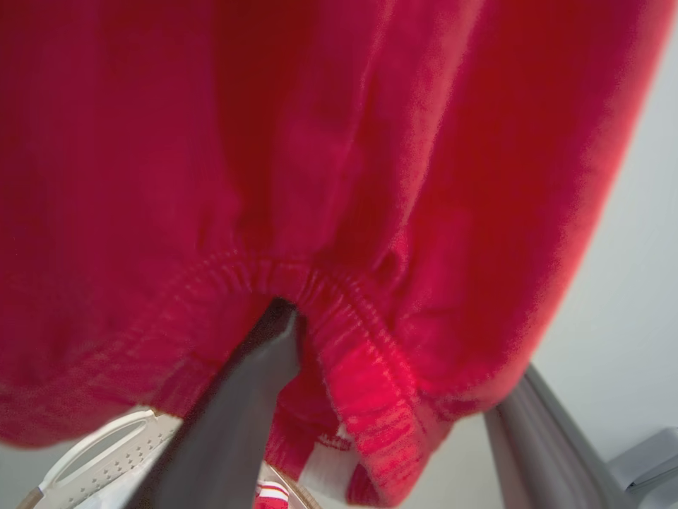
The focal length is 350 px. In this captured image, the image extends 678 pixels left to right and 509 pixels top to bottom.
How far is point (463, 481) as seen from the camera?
59.3 cm

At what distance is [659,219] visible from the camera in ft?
1.386

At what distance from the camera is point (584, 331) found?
528 mm

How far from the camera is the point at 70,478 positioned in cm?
38.2

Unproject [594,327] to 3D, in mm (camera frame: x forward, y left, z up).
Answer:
(518, -404, -116)

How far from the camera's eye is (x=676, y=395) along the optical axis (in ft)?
1.553

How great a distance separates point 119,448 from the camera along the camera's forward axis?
1.384ft

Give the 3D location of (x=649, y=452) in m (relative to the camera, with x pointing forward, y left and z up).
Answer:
(0.511, -0.504, -0.322)

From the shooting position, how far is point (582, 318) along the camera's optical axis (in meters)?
0.524

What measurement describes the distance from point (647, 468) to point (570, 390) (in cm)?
16.8

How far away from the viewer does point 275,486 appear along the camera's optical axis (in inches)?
15.91

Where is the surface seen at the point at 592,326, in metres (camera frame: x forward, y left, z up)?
(0.518, -0.401, -0.115)

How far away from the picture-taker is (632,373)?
503 mm
